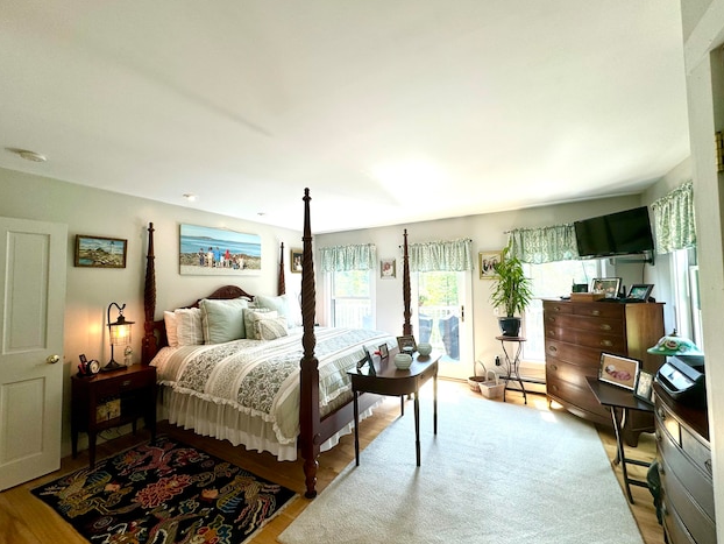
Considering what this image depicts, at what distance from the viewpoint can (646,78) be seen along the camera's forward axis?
1.48 m

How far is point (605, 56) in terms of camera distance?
1.32 meters

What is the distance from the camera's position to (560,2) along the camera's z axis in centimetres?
106

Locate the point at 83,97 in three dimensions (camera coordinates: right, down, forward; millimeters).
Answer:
(-1399, -876, 1511)

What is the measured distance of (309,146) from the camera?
209 cm

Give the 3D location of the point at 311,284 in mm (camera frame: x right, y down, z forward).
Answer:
(-379, 94, 2263)

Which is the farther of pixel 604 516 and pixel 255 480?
pixel 255 480

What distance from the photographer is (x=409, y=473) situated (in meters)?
2.30

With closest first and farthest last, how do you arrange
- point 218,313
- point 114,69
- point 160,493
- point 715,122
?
point 715,122 → point 114,69 → point 160,493 → point 218,313

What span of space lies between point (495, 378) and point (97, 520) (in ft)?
13.0

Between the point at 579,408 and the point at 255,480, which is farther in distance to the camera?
the point at 579,408

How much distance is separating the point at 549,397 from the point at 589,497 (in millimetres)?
1508

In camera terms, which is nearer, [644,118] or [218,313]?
[644,118]

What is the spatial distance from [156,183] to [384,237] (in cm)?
319

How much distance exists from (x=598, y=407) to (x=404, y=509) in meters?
2.11

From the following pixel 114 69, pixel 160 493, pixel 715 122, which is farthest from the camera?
pixel 160 493

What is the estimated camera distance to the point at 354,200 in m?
3.47

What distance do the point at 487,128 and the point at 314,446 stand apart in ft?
7.84

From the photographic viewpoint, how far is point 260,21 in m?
1.09

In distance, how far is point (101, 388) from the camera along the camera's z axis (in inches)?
97.2

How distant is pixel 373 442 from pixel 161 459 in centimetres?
178

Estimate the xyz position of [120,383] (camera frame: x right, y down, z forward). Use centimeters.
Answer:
(-207, 95, 259)

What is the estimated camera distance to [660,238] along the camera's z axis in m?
2.81
